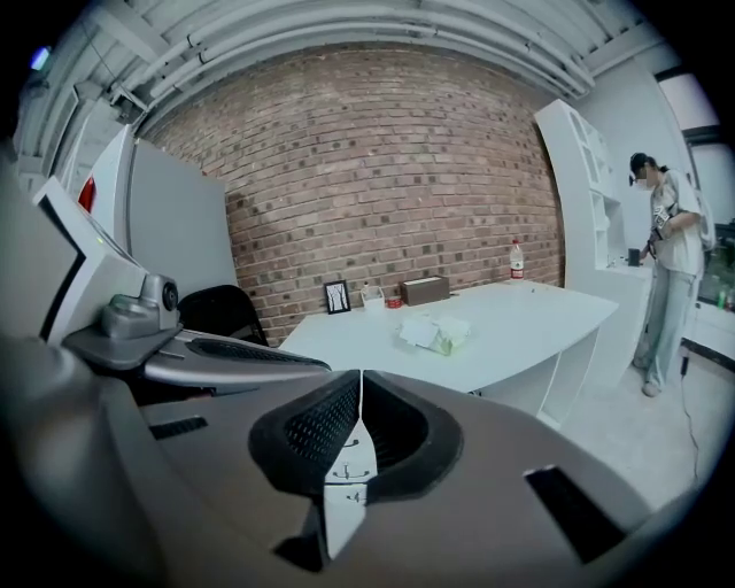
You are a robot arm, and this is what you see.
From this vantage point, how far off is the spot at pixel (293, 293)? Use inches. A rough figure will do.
33

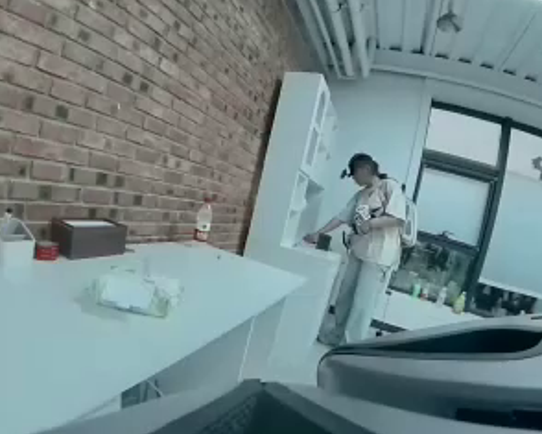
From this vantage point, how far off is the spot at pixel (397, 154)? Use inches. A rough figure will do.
106

